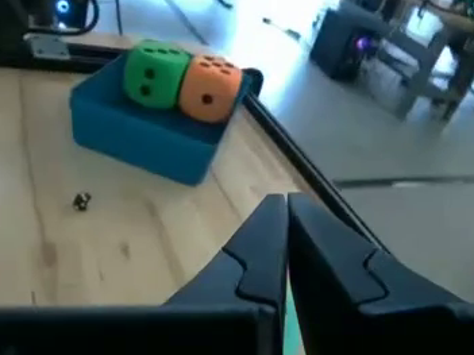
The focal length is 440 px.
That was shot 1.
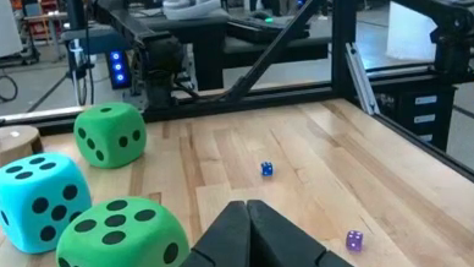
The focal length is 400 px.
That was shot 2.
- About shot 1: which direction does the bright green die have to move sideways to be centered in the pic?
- Right.
